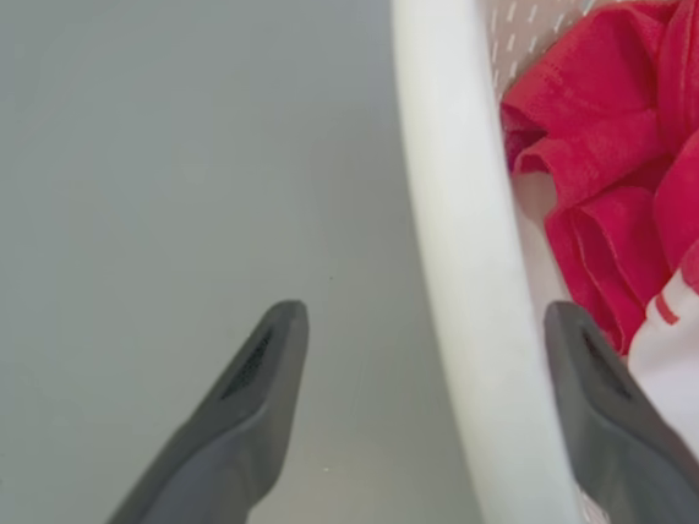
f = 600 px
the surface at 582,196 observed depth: 16.5 cm
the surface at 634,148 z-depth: 16.4 cm
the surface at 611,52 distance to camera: 16.6 cm
